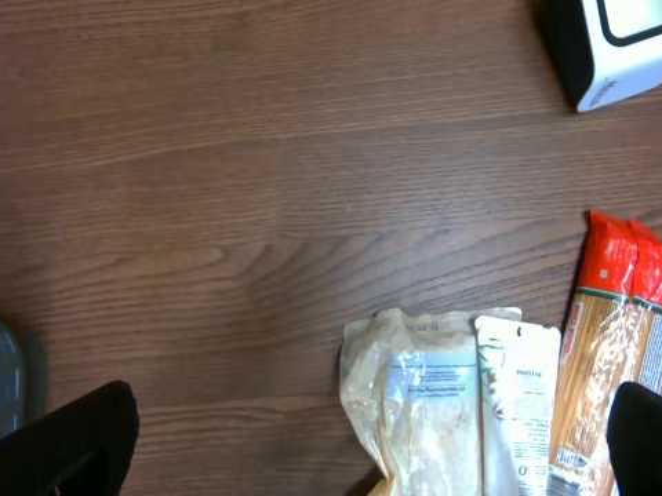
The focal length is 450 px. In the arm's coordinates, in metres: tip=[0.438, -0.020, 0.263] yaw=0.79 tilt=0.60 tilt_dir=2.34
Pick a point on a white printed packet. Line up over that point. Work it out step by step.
White printed packet: pixel (519, 345)
Where the gripper would land: (358, 340)
Offset right in the image ≈ 0.122 m
Offset up in the image ≈ -0.002 m
Image right, in the arm's axes = (cos(yaw), sin(yaw)) = (cos(0.79), sin(0.79)) = (0.704, 0.710)
Image up, in the arm's axes = (-sin(yaw), cos(yaw)) = (-0.710, 0.704)
Move = offset right × image right + offset up × image up = 0.122 × (0.704, 0.710) + (-0.002) × (-0.710, 0.704) = (0.087, 0.085) m
Goal = tip + move = (0.438, -0.020) + (0.087, 0.085) = (0.525, 0.065) m
Length of the move = √(0.087² + 0.085²) = 0.122 m
Lined up before moving (within 0.02 m)? 0.122 ≥ 0.02, so no
